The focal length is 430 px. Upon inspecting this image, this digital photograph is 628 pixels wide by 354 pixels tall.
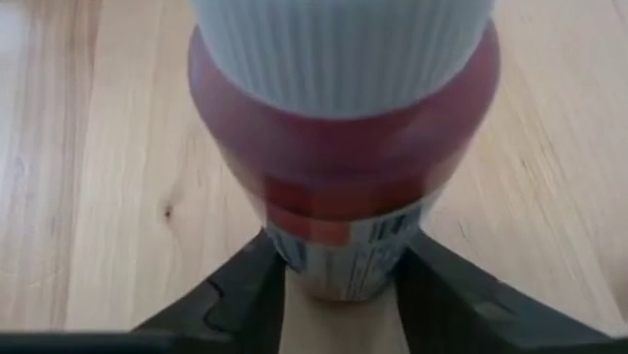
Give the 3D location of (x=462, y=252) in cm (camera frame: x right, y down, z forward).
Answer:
(3.8, 1.9, 11.1)

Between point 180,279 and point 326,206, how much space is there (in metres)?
0.076

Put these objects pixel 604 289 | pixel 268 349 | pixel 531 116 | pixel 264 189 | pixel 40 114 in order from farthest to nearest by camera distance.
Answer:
pixel 40 114, pixel 531 116, pixel 604 289, pixel 268 349, pixel 264 189

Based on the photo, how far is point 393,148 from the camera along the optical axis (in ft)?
0.164

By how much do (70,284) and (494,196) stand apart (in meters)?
0.120

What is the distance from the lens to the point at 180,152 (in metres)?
0.133

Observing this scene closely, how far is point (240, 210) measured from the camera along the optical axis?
123 millimetres

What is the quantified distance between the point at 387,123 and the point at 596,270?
8.8cm

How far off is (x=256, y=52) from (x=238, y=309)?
40mm

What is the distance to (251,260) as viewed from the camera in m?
0.083

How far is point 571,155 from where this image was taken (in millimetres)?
118

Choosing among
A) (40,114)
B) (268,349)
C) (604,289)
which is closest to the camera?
(268,349)

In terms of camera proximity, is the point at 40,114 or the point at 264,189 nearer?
the point at 264,189

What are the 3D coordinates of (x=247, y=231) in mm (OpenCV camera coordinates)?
(-19, 15, 120)

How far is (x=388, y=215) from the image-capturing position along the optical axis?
0.060 m

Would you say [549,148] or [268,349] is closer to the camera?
[268,349]

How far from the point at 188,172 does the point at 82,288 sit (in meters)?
0.044

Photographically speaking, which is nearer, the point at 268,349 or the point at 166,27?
the point at 268,349

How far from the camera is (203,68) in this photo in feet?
0.175

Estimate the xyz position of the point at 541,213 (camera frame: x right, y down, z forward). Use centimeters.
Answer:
(5.9, 0.9, 11.2)

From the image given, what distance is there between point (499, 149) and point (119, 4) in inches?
5.81

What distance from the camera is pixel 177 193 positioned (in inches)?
5.02

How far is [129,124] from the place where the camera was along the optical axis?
0.140 metres
